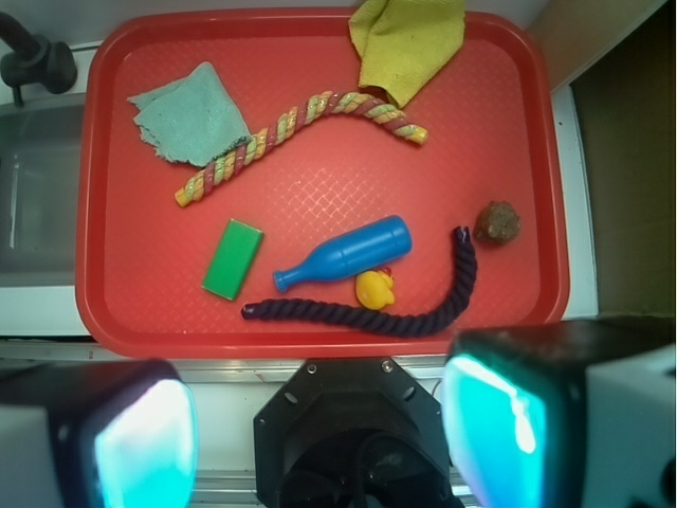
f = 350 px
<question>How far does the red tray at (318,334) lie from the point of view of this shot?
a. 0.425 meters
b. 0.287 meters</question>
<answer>b</answer>
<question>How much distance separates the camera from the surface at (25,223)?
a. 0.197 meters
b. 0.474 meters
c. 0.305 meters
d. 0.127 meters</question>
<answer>c</answer>
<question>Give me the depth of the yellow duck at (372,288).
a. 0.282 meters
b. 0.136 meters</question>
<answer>a</answer>
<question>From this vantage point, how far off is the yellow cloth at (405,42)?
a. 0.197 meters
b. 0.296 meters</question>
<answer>b</answer>
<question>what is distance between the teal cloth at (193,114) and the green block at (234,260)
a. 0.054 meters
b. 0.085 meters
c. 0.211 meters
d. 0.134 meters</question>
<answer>d</answer>
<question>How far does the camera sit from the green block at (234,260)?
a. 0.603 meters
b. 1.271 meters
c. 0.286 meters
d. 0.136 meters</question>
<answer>c</answer>
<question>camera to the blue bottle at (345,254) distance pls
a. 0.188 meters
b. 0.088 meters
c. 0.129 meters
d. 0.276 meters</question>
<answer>d</answer>
